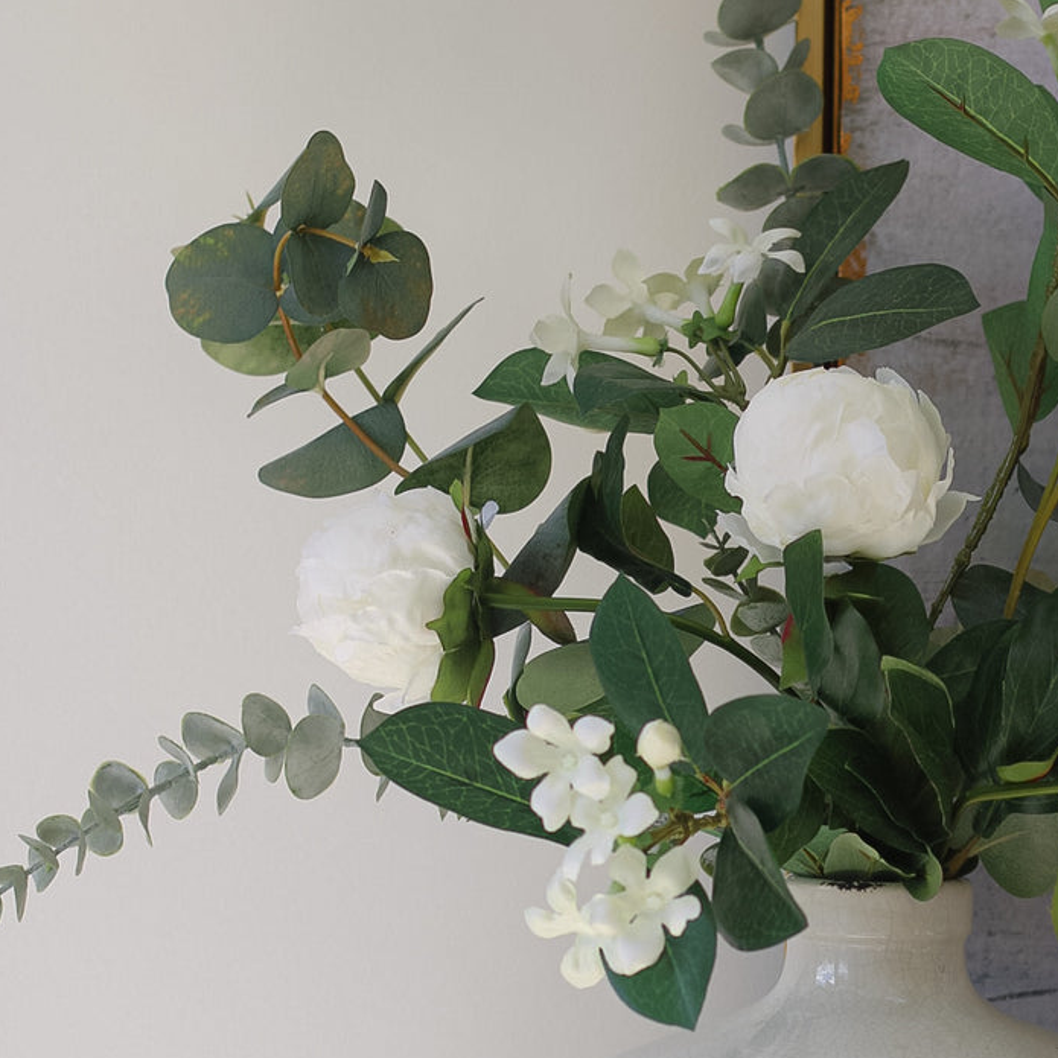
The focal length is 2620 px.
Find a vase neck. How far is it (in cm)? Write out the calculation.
Location: (877, 943)
Edges: (787, 946), (965, 941)
Size in pixels = √((965 - 787)² + (946 - 941)²) = 178 px
Actual size ≈ 6.4 cm
Depth = focal length × actual size / size in pixels = 2620 × 6.4 / 178 = 94.2 cm
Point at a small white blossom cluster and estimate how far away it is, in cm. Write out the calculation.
Location: (602, 845)
Edges: (564, 714), (634, 973)
Size in pixels = √((634 - 564)² + (973 - 714)²) = 268 px
Actual size ≈ 7.7 cm
Depth = focal length × actual size / size in pixels = 2620 × 7.7 / 268 = 75.3 cm
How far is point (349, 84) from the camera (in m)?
1.098
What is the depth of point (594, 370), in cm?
90.7
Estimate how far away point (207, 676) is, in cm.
110.0
